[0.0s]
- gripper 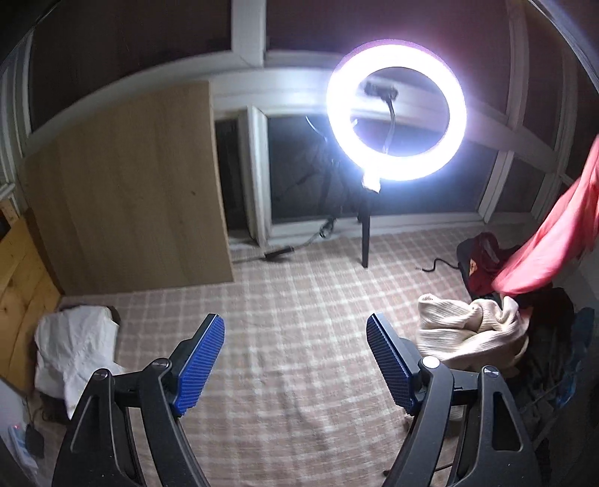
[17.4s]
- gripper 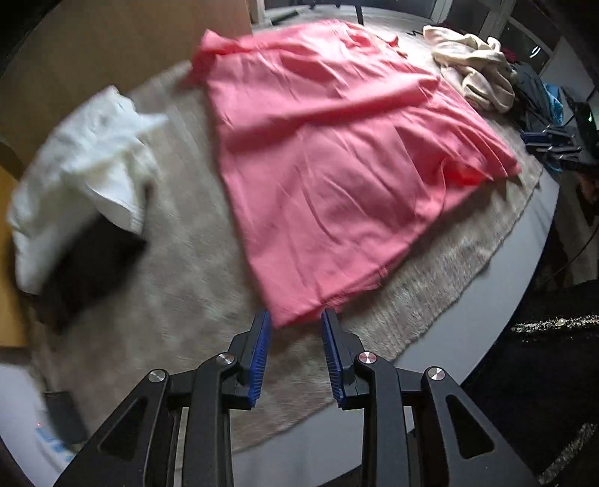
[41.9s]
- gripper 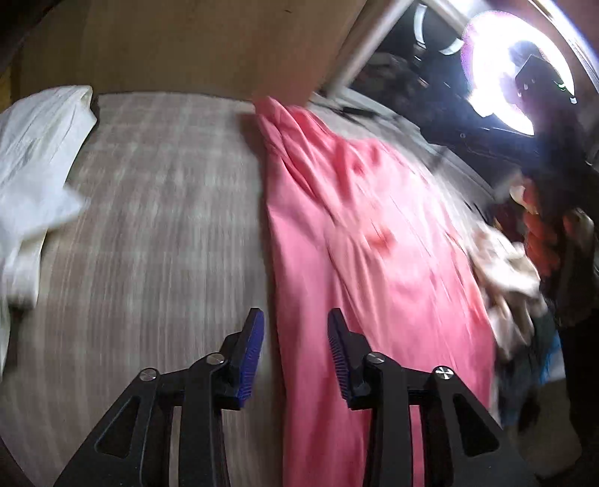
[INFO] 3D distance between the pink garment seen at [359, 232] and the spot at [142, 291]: 19.9 cm
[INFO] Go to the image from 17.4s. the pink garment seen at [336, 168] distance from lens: 18.9 cm
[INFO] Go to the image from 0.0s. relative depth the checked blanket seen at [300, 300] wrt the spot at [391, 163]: 7.8 cm
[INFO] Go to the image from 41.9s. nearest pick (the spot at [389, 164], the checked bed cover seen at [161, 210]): the checked bed cover seen at [161, 210]
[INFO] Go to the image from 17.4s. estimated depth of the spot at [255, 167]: 19.6 cm
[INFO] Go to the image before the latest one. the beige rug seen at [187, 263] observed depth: 18.2 cm
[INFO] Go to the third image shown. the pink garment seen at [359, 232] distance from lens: 22.4 cm
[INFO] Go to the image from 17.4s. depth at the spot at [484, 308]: 17.5 cm
